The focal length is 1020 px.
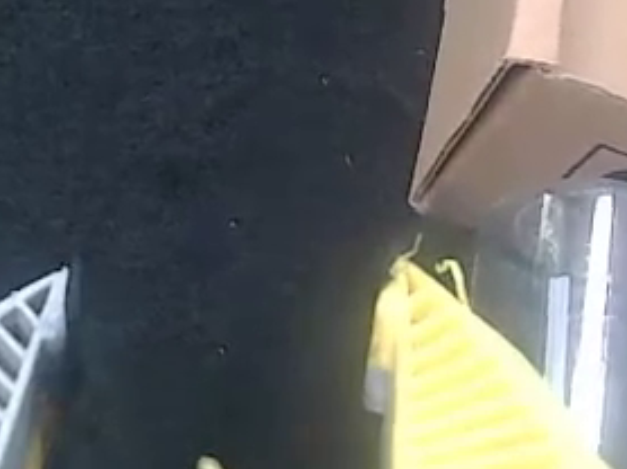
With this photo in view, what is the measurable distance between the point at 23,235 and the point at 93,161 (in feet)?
0.069

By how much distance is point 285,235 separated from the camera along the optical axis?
0.654 ft

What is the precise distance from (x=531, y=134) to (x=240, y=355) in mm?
64

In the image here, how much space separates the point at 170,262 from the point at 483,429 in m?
0.094

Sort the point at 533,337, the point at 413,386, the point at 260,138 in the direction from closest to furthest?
the point at 413,386
the point at 533,337
the point at 260,138

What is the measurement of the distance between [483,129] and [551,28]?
0.069 feet

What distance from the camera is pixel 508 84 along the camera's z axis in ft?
0.560

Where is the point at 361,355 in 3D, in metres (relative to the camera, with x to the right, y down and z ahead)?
(0.009, 0.022, 0.192)

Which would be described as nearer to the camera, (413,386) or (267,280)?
(413,386)

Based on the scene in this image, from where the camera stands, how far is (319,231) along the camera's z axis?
20.2cm

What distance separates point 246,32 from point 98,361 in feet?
0.265

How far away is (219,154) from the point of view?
0.669 feet

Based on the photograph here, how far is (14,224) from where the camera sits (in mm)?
186

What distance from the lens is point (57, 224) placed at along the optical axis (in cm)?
18.8

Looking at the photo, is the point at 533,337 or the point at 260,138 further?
the point at 260,138

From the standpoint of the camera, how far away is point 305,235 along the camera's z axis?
0.201 meters

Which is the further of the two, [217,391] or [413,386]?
[217,391]

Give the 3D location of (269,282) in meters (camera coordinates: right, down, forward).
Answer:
(-0.008, 0.009, 0.194)

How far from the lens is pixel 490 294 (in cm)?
18.7

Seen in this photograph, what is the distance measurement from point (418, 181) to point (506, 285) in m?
0.032

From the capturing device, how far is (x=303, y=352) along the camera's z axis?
190 mm

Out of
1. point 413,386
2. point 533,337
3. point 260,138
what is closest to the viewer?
point 413,386

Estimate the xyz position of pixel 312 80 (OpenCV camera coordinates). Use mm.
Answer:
(0, -33, 218)
